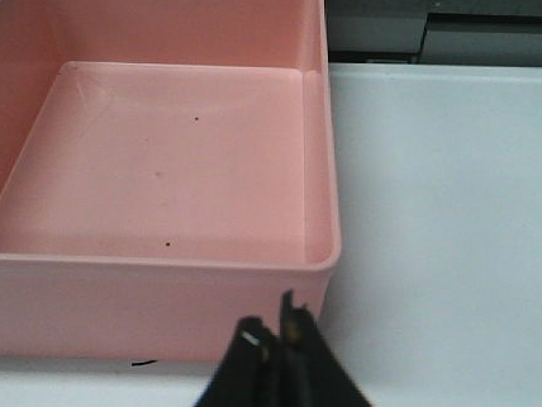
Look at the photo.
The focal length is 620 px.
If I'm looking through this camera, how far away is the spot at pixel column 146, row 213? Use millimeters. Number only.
444
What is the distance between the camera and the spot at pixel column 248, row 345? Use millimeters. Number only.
100
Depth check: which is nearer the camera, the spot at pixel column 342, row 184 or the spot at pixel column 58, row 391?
spot at pixel column 58, row 391
